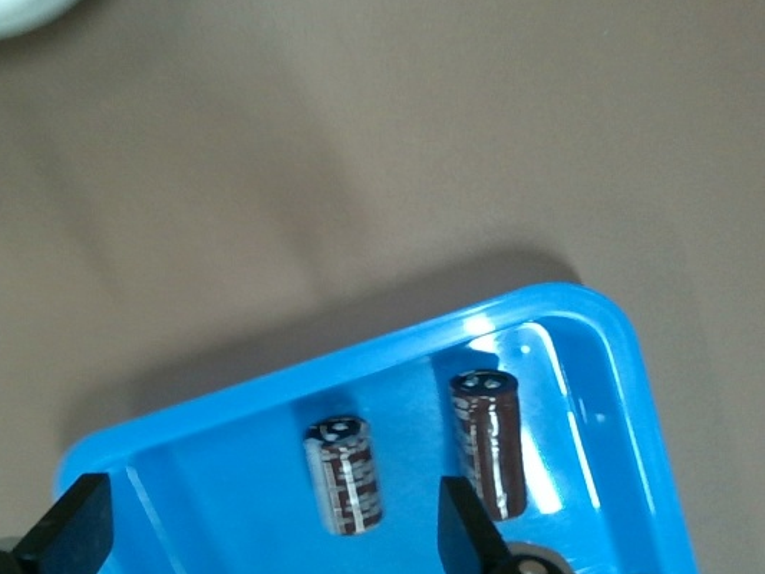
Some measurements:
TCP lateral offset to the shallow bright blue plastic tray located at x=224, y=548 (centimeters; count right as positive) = -3.4
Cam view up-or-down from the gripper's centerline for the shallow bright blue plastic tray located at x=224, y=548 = down
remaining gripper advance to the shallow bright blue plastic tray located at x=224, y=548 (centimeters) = 11.7
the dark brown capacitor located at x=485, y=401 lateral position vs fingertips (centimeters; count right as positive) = 8.4
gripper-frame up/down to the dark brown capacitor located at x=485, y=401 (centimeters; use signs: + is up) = 1.2
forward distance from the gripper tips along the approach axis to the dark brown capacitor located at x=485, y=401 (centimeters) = 7.1
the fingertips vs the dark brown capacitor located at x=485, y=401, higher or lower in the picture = lower
